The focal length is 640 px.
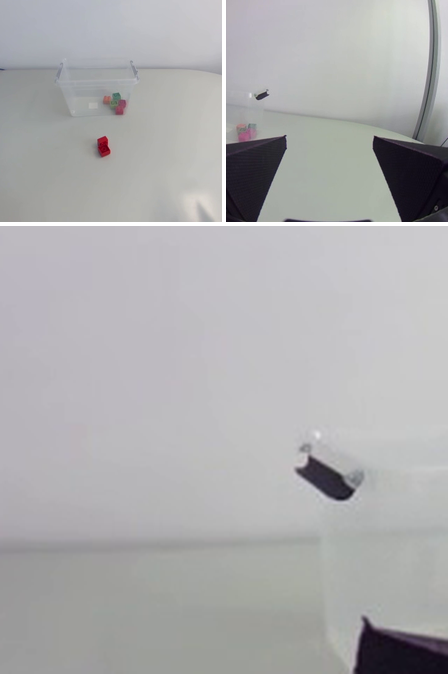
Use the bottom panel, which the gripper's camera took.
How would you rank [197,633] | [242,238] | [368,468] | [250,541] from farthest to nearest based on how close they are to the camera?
[250,541] > [242,238] > [197,633] > [368,468]

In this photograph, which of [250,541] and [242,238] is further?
[250,541]

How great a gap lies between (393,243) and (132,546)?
1.713ft

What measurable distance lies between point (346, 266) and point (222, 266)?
0.158m

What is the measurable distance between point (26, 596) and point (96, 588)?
0.076 m

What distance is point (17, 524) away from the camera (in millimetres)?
796

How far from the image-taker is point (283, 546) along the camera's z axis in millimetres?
798

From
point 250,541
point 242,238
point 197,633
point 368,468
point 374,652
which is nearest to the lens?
point 374,652

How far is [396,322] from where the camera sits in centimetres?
79.8

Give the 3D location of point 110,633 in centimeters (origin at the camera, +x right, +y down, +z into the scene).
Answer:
(-10.2, 16.7, 55.4)

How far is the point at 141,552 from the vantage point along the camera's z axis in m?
0.785

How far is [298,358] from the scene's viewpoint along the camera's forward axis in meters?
0.794

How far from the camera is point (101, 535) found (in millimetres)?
807

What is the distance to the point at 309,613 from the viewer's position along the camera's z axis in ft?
1.930

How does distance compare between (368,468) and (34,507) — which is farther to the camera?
(34,507)

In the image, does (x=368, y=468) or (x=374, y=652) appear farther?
(x=368, y=468)

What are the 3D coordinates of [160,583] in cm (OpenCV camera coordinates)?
(-6.7, 14.4, 67.6)

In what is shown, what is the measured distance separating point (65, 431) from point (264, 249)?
13.39 inches

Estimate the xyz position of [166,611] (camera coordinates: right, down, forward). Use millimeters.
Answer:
(-55, 158, 606)

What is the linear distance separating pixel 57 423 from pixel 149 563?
0.695 feet

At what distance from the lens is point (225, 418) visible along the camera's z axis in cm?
79.8

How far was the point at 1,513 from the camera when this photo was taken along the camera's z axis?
2.597 ft

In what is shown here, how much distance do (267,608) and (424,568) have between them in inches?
9.69
